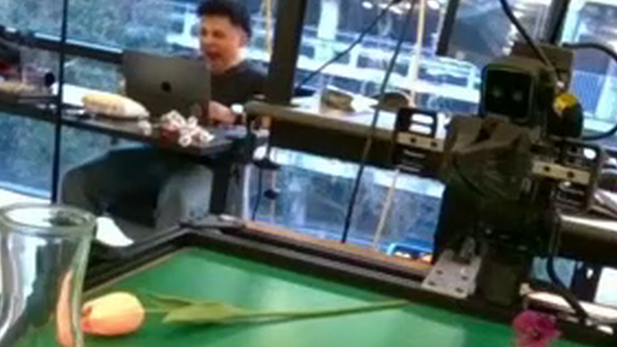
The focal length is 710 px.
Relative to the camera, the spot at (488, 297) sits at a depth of 748 mm.
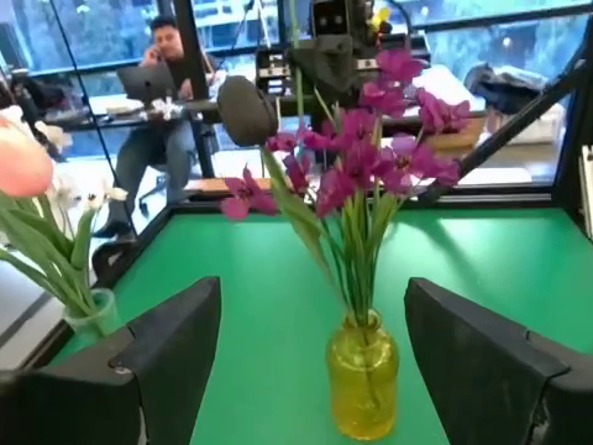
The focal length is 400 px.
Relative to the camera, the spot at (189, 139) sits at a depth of 2398 mm.
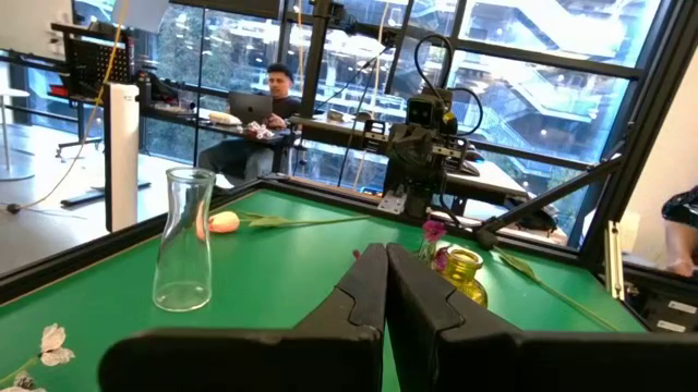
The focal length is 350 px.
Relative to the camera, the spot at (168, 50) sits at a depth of 3519 mm.
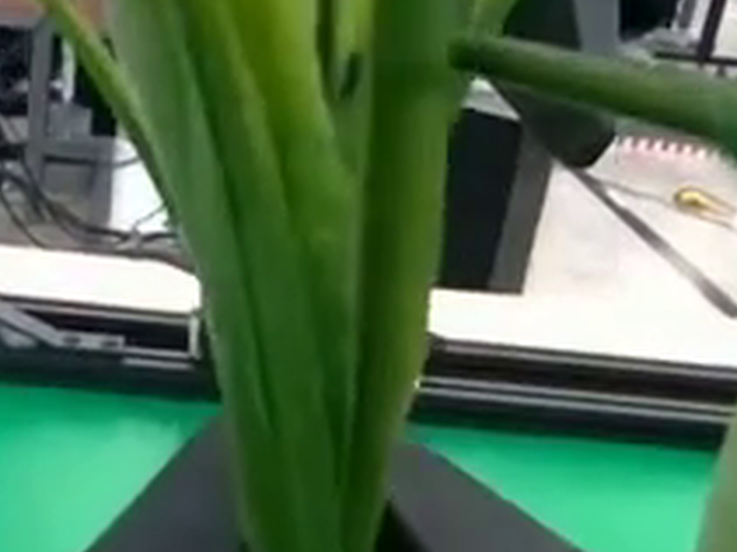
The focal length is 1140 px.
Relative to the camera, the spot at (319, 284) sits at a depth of 78 mm.
